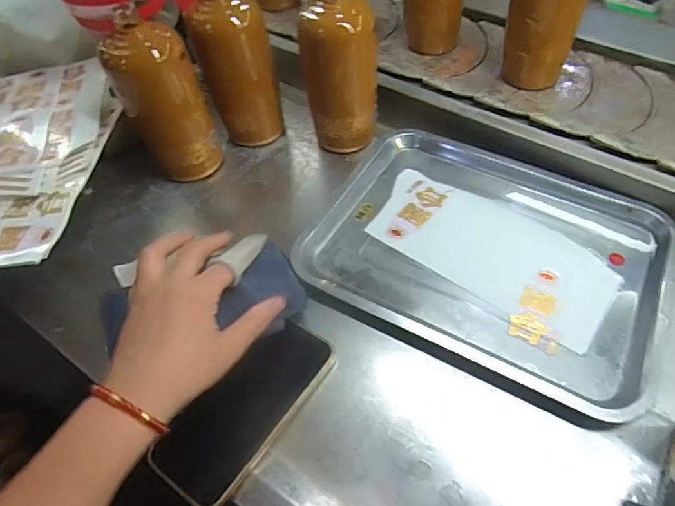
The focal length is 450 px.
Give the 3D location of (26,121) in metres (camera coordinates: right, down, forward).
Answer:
(-0.347, -0.148, 0.541)

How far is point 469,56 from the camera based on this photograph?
636mm

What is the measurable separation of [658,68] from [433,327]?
48.6 centimetres

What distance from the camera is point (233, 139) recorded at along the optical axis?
61.0 centimetres

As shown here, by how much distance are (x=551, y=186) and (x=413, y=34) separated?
0.30m

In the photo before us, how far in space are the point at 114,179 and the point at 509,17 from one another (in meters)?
0.53

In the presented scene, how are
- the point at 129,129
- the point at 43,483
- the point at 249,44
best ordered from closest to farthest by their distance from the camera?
the point at 43,483, the point at 249,44, the point at 129,129

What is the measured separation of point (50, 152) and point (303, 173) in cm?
26.8

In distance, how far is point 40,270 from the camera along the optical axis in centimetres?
50.6

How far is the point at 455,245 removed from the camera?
473 mm

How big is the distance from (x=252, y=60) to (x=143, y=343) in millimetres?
356

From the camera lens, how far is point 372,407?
0.39 meters

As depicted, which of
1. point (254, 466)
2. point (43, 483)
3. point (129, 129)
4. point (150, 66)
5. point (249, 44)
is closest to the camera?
point (43, 483)

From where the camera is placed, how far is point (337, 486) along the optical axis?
0.35 meters

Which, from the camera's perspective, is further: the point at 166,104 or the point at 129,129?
the point at 129,129

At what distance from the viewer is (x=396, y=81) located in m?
0.60

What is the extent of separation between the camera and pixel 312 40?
1.581 ft

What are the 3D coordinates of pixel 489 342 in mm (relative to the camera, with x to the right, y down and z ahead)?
(141, 83, 403)

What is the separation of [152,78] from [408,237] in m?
0.31

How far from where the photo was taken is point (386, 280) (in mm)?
456

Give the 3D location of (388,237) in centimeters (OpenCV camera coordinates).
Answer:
(5.8, -1.7, 48.9)

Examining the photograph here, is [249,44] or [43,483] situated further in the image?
[249,44]

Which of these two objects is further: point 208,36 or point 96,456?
point 208,36
